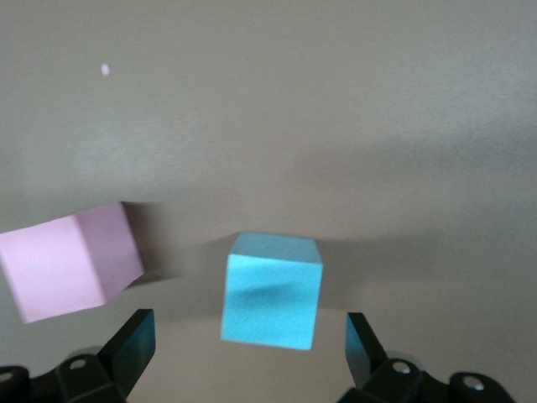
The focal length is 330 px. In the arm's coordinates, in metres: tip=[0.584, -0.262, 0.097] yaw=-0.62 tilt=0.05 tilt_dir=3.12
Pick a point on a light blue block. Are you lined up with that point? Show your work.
Light blue block: pixel (273, 290)
Where the gripper would land: (258, 294)
Offset right in the image ≈ 0.010 m
Offset up in the image ≈ 0.002 m
Image right, in the arm's axes = (cos(yaw), sin(yaw)) = (cos(-0.62), sin(-0.62)) = (0.814, -0.581)
Image up, in the arm's axes = (-sin(yaw), cos(yaw)) = (0.581, 0.814)
Move = offset right · image right + offset up · image up = 0.010 · (0.814, -0.581) + 0.002 · (0.581, 0.814) = (0.009, -0.004) m
New position = tip + move = (0.584, -0.262) + (0.009, -0.004) = (0.593, -0.266) m
Distance to move = √(0.009² + (-0.004)²) = 0.010 m
Lined up (within 0.02 m)? 0.010 < 0.02, so yes
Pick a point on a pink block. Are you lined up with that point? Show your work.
Pink block: pixel (71, 260)
Where the gripper would land: (258, 294)
Offset right in the image ≈ -0.122 m
Offset up in the image ≈ 0.022 m
Image right, in the arm's axes = (cos(yaw), sin(yaw)) = (cos(-0.62), sin(-0.62)) = (0.814, -0.581)
Image up, in the arm's axes = (-sin(yaw), cos(yaw)) = (0.581, 0.814)
Move = offset right · image right + offset up · image up = -0.122 · (0.814, -0.581) + 0.022 · (0.581, 0.814) = (-0.087, 0.089) m
New position = tip + move = (0.584, -0.262) + (-0.087, 0.089) = (0.497, -0.173) m
Distance to move = √((-0.087)² + 0.089²) = 0.124 m
Lined up (within 0.02 m)? 0.124 ≥ 0.02, so no
